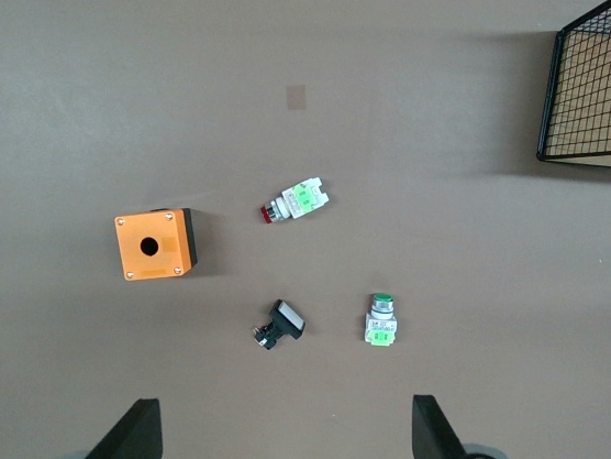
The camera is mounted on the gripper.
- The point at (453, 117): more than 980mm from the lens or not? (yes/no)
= No
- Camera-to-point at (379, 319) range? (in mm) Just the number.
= 546
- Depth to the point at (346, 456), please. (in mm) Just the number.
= 602
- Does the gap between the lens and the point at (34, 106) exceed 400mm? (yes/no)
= Yes
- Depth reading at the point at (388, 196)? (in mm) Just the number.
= 551
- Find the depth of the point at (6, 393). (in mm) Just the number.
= 597
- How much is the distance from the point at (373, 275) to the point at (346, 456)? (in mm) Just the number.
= 271
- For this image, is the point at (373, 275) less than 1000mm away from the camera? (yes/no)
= Yes
